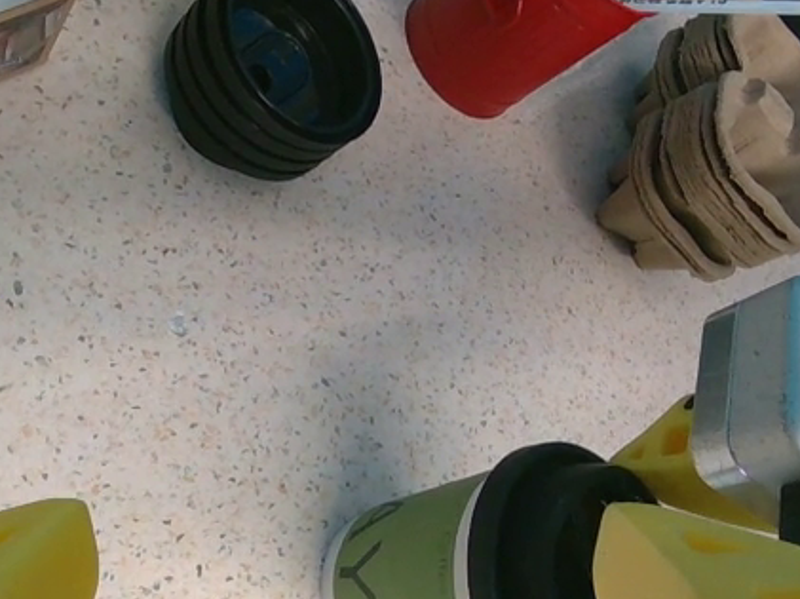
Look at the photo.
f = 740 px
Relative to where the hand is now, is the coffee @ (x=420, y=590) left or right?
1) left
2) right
2

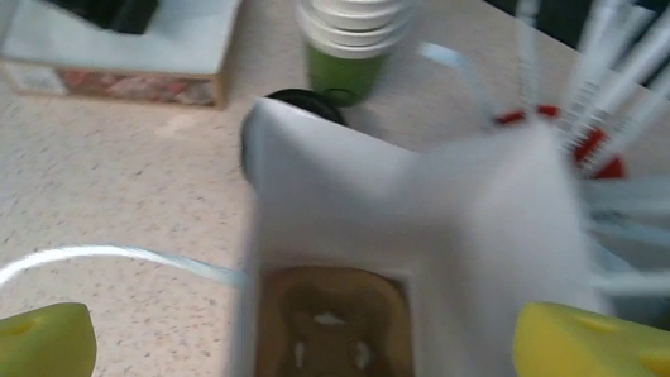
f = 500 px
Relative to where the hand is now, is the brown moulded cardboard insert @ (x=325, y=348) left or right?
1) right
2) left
1

